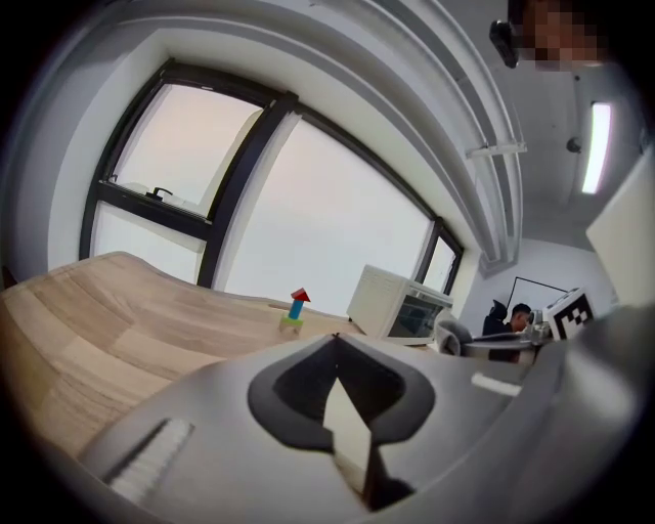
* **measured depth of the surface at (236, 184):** 24.3in
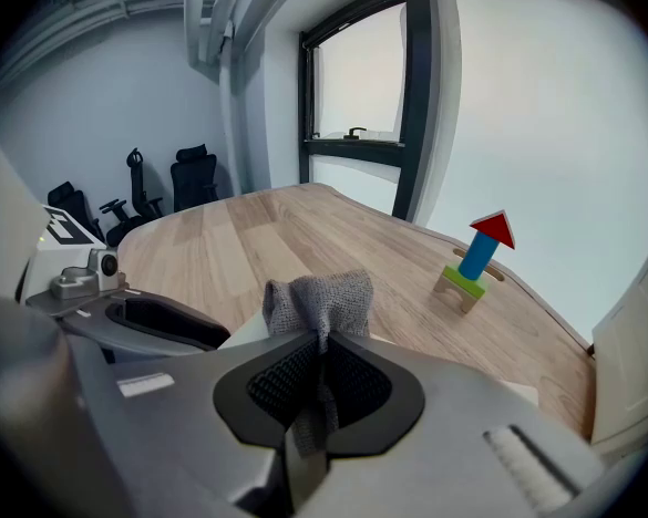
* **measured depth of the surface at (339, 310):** 4.3in
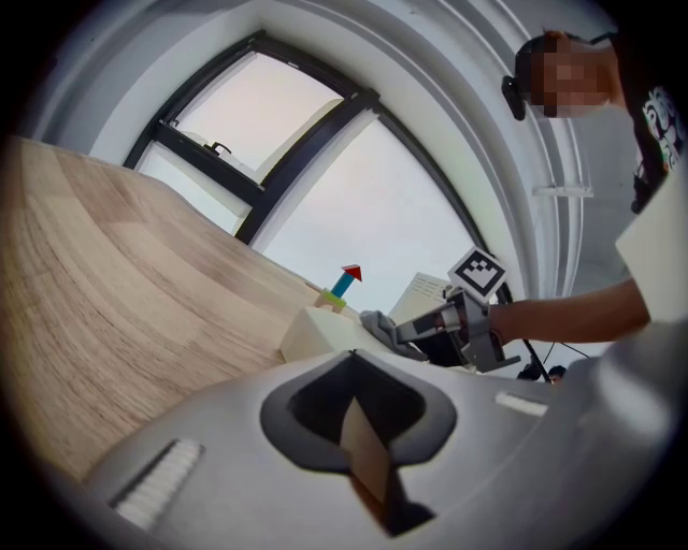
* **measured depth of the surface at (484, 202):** 33.9in
